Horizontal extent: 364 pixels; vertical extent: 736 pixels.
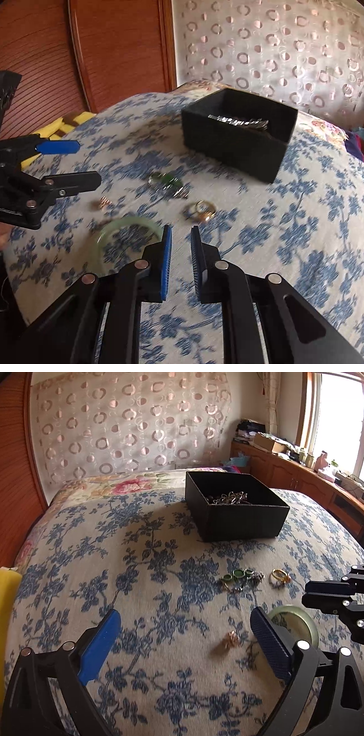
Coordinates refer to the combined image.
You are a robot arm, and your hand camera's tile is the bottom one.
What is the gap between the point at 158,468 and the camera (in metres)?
1.933

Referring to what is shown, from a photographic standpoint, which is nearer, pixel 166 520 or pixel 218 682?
pixel 218 682

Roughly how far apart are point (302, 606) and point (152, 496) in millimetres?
309

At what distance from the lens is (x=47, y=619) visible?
0.134 meters

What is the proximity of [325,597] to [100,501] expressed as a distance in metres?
0.393

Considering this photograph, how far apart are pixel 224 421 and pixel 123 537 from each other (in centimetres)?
225.1

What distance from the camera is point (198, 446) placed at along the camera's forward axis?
1.816m

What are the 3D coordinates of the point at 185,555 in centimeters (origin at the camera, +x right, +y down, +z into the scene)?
(0.4, 0.2, 20.8)

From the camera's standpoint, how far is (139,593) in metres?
0.167

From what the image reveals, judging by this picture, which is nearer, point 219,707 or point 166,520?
point 219,707

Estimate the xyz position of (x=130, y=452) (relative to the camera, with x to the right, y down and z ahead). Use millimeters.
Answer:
(-600, -1182, 1674)

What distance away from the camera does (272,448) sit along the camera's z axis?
4.394 ft

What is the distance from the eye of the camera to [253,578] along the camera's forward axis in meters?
0.185

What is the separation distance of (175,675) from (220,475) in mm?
303

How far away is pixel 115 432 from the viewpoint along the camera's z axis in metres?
1.449

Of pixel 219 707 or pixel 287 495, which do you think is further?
pixel 287 495

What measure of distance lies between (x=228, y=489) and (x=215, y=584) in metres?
0.201

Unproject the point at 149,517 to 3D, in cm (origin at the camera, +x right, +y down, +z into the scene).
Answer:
(-5.1, -5.8, 26.7)

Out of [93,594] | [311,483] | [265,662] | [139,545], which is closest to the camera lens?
[265,662]

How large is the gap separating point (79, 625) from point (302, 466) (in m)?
1.861

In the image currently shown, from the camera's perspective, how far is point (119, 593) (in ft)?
0.547

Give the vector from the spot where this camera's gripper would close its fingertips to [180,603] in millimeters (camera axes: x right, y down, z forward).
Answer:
(-4, 6, 33)

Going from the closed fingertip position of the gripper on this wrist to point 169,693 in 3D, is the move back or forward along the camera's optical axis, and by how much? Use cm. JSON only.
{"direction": "back", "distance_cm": 2.8}

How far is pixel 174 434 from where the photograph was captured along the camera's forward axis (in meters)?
1.672

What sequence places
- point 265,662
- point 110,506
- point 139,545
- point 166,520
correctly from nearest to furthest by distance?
point 265,662
point 139,545
point 166,520
point 110,506

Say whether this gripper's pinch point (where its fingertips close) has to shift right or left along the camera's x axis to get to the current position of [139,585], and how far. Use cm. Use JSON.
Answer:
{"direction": "left", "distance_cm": 4.7}

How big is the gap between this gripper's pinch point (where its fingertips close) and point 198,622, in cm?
3.1
